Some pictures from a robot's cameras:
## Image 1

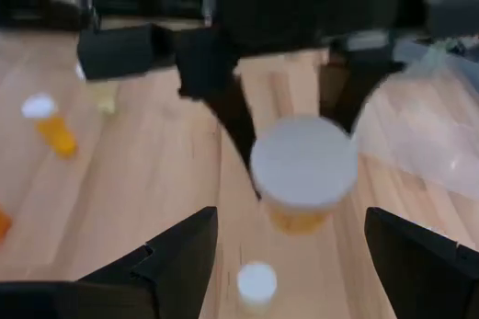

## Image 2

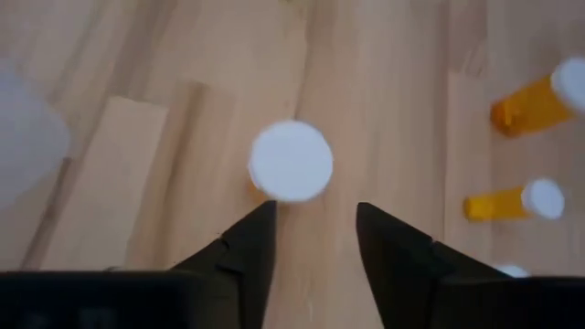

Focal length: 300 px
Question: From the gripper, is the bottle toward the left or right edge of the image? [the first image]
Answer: left

